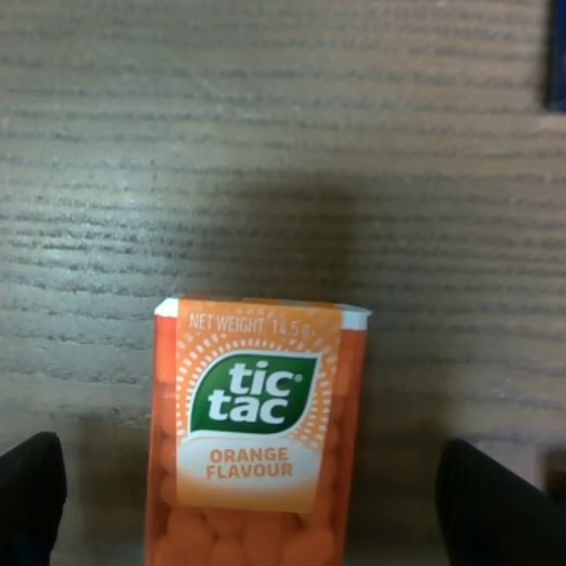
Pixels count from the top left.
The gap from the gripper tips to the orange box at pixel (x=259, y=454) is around 0.023 metres.
